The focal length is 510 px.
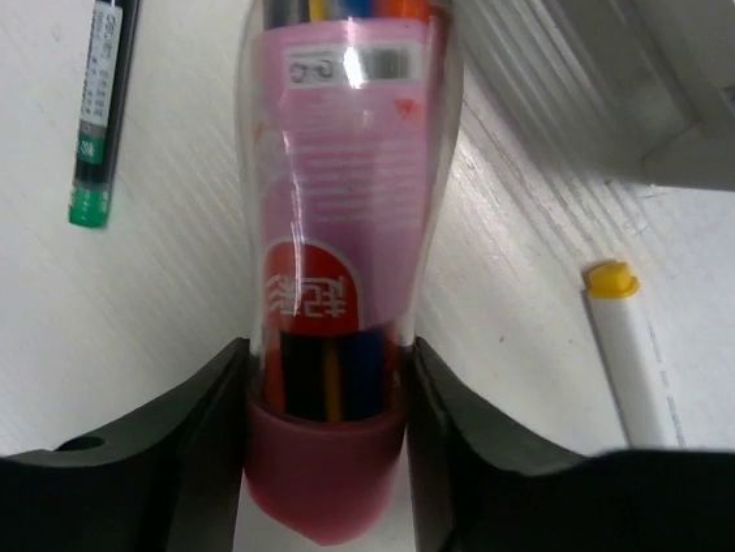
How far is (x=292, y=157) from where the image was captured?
99 millimetres

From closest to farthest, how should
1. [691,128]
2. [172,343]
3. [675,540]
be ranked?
[675,540] < [691,128] < [172,343]

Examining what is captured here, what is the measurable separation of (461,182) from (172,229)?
8.3 centimetres

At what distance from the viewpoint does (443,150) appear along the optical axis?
0.133m

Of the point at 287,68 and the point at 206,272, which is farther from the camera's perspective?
the point at 206,272

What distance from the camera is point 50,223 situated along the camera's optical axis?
14.9cm

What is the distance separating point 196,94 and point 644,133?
11.9cm

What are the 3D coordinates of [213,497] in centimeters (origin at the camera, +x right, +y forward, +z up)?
(-3.0, 9.6, -4.3)

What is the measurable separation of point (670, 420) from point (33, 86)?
0.204 meters

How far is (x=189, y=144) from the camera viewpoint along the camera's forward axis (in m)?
0.142

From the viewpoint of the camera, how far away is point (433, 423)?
9.5 centimetres

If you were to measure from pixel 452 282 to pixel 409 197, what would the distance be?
0.047 metres

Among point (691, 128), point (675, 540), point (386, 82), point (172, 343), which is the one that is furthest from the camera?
point (172, 343)

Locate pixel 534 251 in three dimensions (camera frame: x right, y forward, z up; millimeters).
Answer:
(46, 142, 7)

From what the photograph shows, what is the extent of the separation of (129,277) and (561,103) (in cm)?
13.0

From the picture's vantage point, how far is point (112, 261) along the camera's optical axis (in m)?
0.150

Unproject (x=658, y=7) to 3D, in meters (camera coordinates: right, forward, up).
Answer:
(0.064, 0.115, 0.059)

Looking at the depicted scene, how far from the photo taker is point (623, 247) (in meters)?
0.140

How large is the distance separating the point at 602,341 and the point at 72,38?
0.169 m

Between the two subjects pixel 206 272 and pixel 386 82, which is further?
pixel 206 272

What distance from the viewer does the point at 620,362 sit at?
5.62 inches

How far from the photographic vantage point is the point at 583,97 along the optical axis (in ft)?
0.439

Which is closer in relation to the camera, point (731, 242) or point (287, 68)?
point (287, 68)
